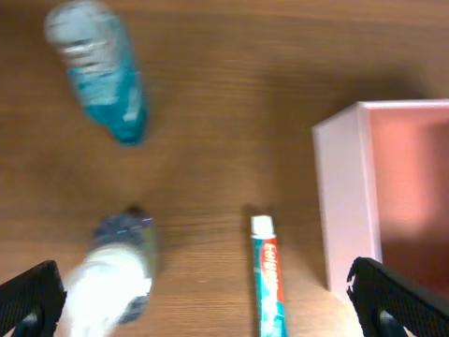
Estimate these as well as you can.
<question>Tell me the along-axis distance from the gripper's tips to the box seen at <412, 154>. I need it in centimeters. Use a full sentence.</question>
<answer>The gripper's remaining advance to be level with the box seen at <412, 154> is 26.5 cm.</answer>
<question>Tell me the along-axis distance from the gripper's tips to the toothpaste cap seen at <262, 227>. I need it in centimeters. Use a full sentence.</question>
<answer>The gripper's remaining advance to be level with the toothpaste cap seen at <262, 227> is 19.2 cm.</answer>
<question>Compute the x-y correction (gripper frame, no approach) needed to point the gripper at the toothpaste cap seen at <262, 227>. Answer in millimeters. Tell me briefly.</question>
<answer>You'd move 56 mm to the right and 126 mm down.</answer>
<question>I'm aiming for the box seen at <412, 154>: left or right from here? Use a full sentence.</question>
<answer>In the photo, the box seen at <412, 154> is found to the right of the gripper.</answer>
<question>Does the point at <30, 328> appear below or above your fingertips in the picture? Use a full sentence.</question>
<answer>In the picture, the point at <30, 328> is below the fingertips.</answer>
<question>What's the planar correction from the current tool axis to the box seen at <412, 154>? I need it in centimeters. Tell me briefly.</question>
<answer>You'd move 24.4 cm to the right and 7.3 cm down.</answer>
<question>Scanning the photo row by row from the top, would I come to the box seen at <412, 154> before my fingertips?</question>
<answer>Yes.</answer>
